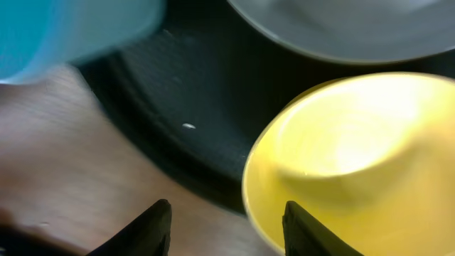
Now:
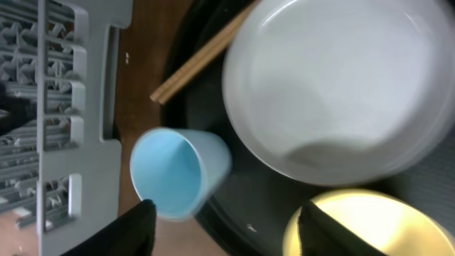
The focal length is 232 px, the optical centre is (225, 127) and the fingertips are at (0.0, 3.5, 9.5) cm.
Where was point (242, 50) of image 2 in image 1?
out of view
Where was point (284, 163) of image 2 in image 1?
[266, 15]
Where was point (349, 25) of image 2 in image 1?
out of view
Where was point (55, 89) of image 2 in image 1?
out of view
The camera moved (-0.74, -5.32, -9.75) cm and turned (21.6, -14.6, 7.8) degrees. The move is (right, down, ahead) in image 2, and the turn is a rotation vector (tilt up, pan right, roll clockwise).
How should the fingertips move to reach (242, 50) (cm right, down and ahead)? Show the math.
In image 1: out of view, so can't triangulate
Estimated depth ≈ 23.2 cm
Right of the camera = (x - centre x) × depth / focal length = (242 - 225) × 23.2 / 232 = 1.7 cm
Down from the camera = (y - centre y) × depth / focal length = (50 - 127) × 23.2 / 232 = -7.7 cm
From the fingertips = (right, down, depth) - fingertips = (1.7, -7.7, 23.2) - (0.0, 3.5, 9.5) = (1.7, -11.2, 13.7) cm
Between the fingers? no
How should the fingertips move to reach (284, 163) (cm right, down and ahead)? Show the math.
In image 1: (266, 15)
Lens distortion: small
Without the rotation = (266, 15) rotated by (-21.6, 14.6, -7.8) degrees = (314, 98)
Shift in y = 98 - 163 = -65 px
Pixels from centre = 98 - 127 = -29 px
Depth = (focal length × move down - pixels from centre × move ahead) / shift = (232 × (-5.32) - (-29) × (-9.75)) / (-65) = (-1234.24 - 282.75) / (-65) = -1516.99 / (-65) = 23.3 cm
Right of the camera = (x - centre x) × depth / focal length = (284 - 225) × 23.3 / 232 = 5.9 cm
Down from the camera = (y - centre y) × depth / focal length = (163 - 127) × 23.3 / 232 = 3.6 cm
From the fingertips = (right, down, depth) - fingertips = (5.9, 3.6, 23.3) - (0.0, 3.5, 9.5) = (5.9, 0.1, 13.8) cm
Between the fingers? no
